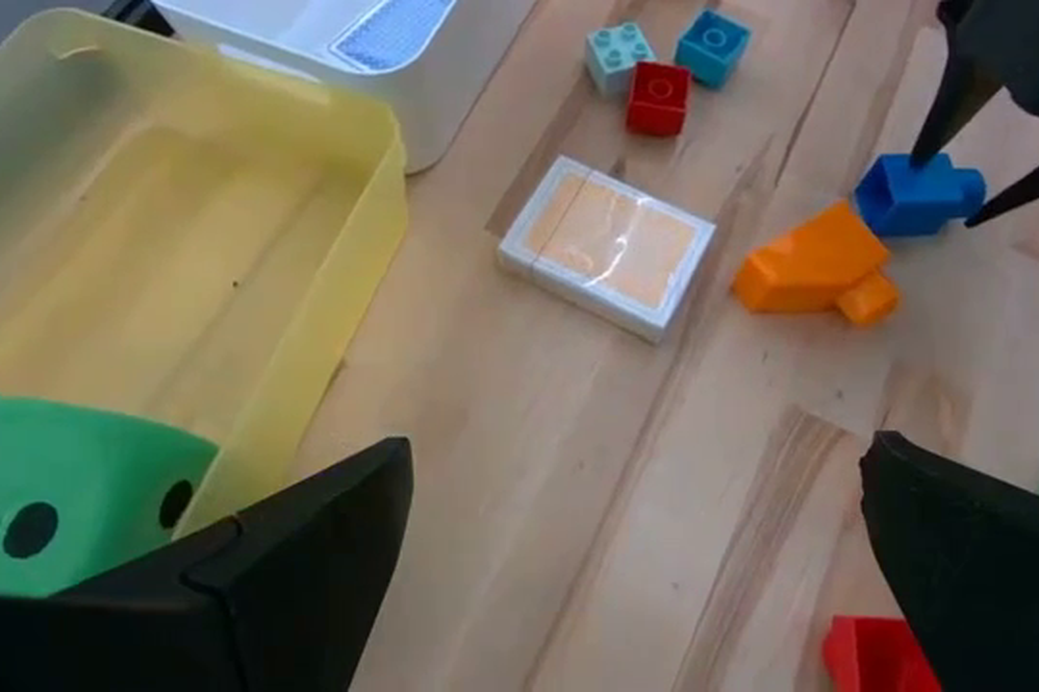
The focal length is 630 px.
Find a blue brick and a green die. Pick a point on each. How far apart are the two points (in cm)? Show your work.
Blue brick: pixel (918, 193), depth ≈ 31.3 cm
Green die: pixel (52, 479), depth ≈ 19.4 cm
Gap across the image ≈ 35.9 cm
Depth gap = 31.3 − 19.4 = 11.9 cm
Distance = √(gap across the image² + depth gap²) = √(35.9² + 11.9²) = 37.8 cm
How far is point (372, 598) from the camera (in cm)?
9.1
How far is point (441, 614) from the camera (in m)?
0.263
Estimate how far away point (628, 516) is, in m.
0.281
